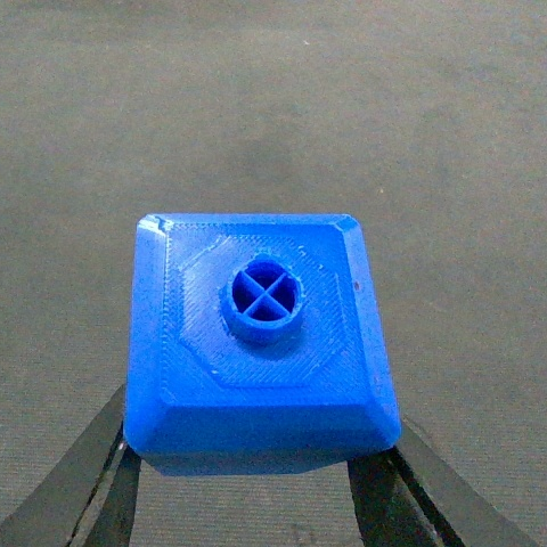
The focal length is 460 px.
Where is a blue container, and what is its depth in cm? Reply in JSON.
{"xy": [260, 375], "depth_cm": 7.1}
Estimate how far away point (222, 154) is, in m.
0.52
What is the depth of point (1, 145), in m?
0.53
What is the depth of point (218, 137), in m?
0.54
